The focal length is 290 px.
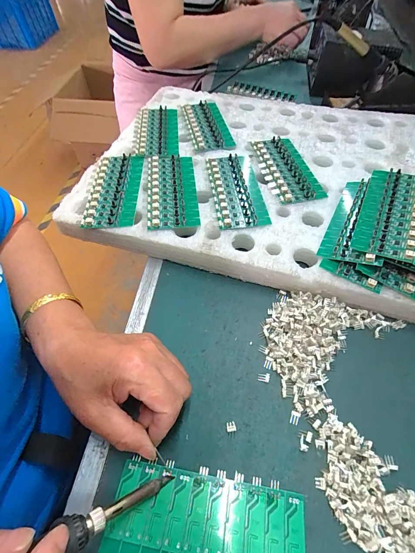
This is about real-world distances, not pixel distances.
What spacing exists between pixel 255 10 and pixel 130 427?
35.41 inches

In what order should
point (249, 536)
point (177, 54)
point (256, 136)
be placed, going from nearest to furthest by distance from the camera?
point (249, 536)
point (256, 136)
point (177, 54)

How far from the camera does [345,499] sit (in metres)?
0.218

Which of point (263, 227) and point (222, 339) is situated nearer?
point (222, 339)

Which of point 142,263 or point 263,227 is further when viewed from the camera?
point 142,263

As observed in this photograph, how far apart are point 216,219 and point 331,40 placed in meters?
0.459

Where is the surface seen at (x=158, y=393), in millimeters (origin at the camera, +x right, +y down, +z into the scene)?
(-35, 84, 212)

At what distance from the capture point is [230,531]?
0.208m

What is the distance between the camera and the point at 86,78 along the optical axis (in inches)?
66.75

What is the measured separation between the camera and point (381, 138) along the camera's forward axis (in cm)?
44.1

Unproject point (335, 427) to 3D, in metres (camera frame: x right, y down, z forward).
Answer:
(0.107, 0.126, 0.245)

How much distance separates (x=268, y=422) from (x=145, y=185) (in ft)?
1.010

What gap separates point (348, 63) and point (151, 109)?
389 mm

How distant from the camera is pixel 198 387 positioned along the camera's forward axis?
27.5 centimetres

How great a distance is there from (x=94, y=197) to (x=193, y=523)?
0.348 metres

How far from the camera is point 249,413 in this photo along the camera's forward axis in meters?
0.261

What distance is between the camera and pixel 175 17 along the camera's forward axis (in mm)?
640

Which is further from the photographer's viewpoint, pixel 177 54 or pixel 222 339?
pixel 177 54

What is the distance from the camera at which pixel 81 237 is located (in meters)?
0.373

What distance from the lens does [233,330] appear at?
1.003 ft

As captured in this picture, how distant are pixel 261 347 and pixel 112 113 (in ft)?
4.557

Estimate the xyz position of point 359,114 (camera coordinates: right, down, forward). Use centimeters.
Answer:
(25.3, -27.1, 48.9)

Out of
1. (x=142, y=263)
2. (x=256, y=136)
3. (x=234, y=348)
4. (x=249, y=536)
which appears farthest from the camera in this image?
(x=142, y=263)
